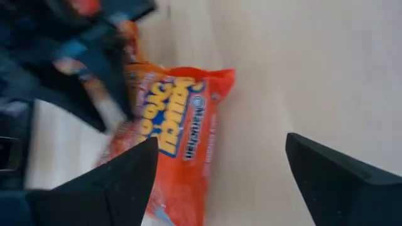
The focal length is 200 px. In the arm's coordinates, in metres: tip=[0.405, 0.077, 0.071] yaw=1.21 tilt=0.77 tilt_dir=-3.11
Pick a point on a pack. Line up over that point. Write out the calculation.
Pack: pixel (170, 157)
Where the gripper would land: (241, 160)
Offset right in the picture ≈ -0.046 m
Offset up in the picture ≈ 0.001 m
Picture right, in the arm's axes = (cos(yaw), sin(yaw)) = (cos(1.21), sin(1.21)) = (0.353, 0.936)
Picture up, in the arm's axes = (-sin(yaw), cos(yaw)) = (-0.936, 0.353)
Move = offset right * picture right + offset up * picture up = -0.046 * (0.353, 0.936) + 0.001 * (-0.936, 0.353) = (-0.017, -0.043) m
Goal = tip + move = (0.405, 0.077) + (-0.017, -0.043) = (0.388, 0.034) m
Distance to move = sqrt((-0.017)^2 + (-0.043)^2) = 0.046 m
Lined up to begin with (within 0.02 m)? 0.046 >= 0.02, so no
